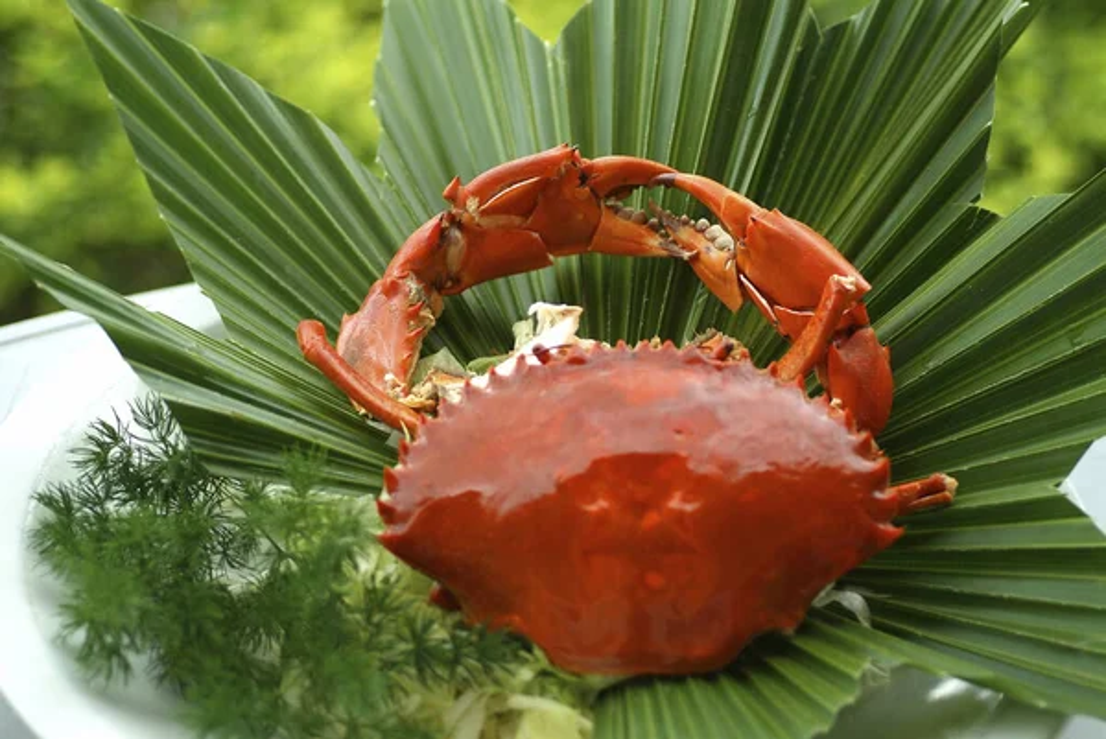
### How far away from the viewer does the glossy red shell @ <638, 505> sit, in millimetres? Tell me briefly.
The depth of the glossy red shell @ <638, 505> is 578 mm.

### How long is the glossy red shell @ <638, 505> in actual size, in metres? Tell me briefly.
The longest visible dimension of the glossy red shell @ <638, 505> is 0.135 m.

